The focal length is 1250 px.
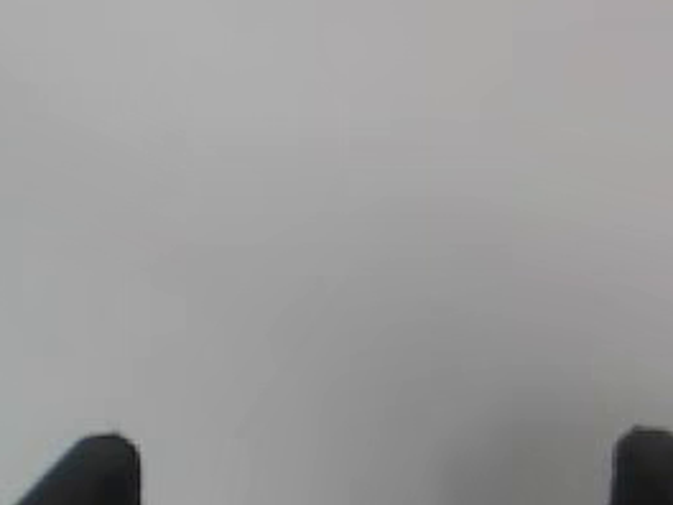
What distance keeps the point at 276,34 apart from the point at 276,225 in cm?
5.2

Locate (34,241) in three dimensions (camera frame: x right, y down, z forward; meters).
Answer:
(-0.082, -0.003, 0.342)

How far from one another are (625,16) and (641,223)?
55 mm

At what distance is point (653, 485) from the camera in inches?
4.16

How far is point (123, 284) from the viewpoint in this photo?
1.119 ft

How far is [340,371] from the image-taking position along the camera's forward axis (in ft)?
1.112

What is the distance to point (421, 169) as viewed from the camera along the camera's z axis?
33.6 cm

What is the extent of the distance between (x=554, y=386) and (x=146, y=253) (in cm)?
11.5

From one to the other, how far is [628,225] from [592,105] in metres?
0.033

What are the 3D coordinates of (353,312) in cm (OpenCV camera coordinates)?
(0.4, 1.6, 33.8)

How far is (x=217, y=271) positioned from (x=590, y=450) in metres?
0.110

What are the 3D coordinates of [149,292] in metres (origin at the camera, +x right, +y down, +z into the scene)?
(-0.051, 0.011, 0.341)

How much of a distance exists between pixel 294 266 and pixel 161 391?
0.049m

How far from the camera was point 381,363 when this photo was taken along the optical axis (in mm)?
338

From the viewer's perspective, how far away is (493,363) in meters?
0.337

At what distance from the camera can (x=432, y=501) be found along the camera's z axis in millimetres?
338

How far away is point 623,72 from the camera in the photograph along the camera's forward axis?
33.2 centimetres

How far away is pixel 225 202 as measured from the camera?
33.9cm
